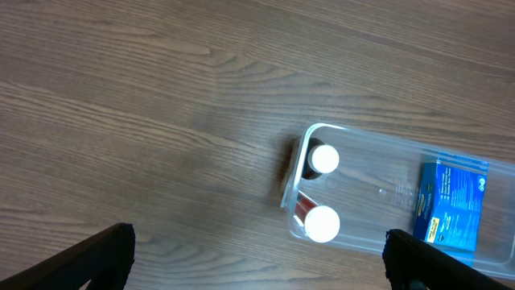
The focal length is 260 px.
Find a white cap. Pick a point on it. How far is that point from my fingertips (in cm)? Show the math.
Where the fingertips would meet: at (255, 238), depth ≈ 9.5 cm
White cap: at (323, 218), depth ≈ 24.5 cm
Ahead = object depth − fingertip depth = 24.5 − 9.5 = 15.0 cm
Right of the fingertips ≈ 6.1 cm
Down from the fingertips ≈ 3.5 cm
Straight-line distance = √(ahead² + right² + down²) = √(15.0² + 6.1² + 3.5²) = 16.6 cm
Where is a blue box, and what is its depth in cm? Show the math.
Location: (453, 185)
Opposite edges: (443, 246), (457, 163)
Size in pixels = √((457 − 443)² + (246 − 163)²) = 84 px
True size ≈ 11.9 cm
Distance from the camera = focal length × true size / size in pixels = 260 × 11.9 / 84 = 36.8 cm
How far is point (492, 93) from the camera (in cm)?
42.0
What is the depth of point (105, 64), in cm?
37.2
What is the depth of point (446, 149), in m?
0.41
